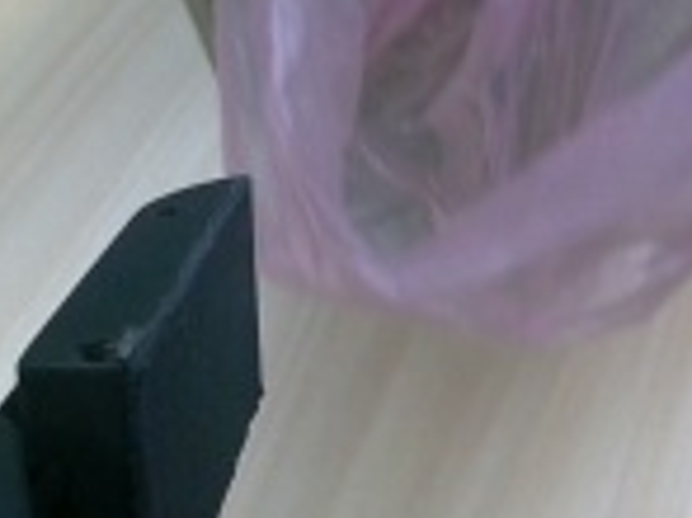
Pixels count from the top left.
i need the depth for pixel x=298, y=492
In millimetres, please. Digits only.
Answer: 331
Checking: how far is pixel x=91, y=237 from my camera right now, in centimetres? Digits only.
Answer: 38.4
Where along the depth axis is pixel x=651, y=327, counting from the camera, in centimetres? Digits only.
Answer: 34.8
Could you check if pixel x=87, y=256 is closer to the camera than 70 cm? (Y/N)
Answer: Y.
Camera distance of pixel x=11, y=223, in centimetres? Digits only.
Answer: 39.0
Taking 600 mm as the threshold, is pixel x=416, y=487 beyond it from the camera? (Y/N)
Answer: N.
